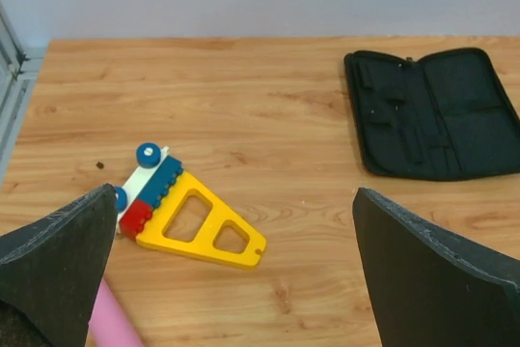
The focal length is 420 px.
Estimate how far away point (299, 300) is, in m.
0.42
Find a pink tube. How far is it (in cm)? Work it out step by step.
Position in the image: (124, 344)
Edge pixels: (99, 346), (132, 326)
Size in the image = sqrt((132 - 99)**2 + (346 - 326)**2) = 39 px
True size ~ 3.2 cm
Depth = focal length * true size / size in the image = 420 * 3.2 / 39 = 34.5 cm
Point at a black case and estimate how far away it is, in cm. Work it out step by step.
Position in the image: (440, 129)
Edge pixels: (355, 117), (515, 112)
Size in the image = sqrt((515 - 355)**2 + (117 - 112)**2) = 160 px
True size ~ 20.8 cm
Depth = focal length * true size / size in the image = 420 * 20.8 / 160 = 54.6 cm
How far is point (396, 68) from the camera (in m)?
0.62
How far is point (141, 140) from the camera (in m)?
0.54
